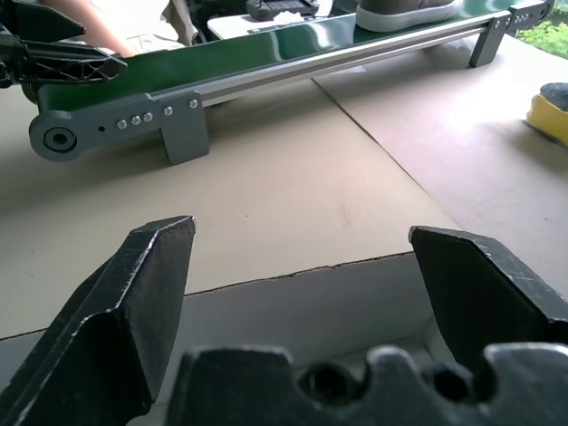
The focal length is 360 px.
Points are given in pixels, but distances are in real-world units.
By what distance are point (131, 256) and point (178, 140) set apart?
0.269 meters

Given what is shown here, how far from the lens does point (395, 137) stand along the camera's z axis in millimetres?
403

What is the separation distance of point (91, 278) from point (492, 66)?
2.084ft

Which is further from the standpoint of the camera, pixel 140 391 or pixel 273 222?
pixel 273 222

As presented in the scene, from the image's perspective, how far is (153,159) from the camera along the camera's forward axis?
1.125 ft

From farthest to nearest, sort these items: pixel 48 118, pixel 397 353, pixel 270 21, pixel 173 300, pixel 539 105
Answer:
pixel 270 21
pixel 539 105
pixel 48 118
pixel 173 300
pixel 397 353

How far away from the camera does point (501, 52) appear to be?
1.910 feet

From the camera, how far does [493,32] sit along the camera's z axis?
514 mm

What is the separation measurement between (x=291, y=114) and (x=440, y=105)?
195 mm

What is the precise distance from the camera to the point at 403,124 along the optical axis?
422 mm

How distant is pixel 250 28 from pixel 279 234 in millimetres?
656

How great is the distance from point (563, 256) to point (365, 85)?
0.310 metres

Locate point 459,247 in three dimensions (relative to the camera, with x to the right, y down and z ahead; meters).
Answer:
(0.039, 0.008, 0.079)

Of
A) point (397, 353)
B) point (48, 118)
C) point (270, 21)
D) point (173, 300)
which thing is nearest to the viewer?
point (397, 353)

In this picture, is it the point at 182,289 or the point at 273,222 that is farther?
the point at 273,222

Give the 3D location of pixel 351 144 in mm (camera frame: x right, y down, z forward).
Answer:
(74, -74, 391)

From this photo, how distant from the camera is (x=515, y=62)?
55.2 centimetres

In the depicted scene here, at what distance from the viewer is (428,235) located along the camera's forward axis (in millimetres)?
95

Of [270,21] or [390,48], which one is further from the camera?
[270,21]

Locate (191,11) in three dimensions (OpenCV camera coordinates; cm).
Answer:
(-21.5, -46.9, 82.0)

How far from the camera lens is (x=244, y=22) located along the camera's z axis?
0.813m

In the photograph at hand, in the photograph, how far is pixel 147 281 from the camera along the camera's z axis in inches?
2.60

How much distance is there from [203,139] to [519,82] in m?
0.453
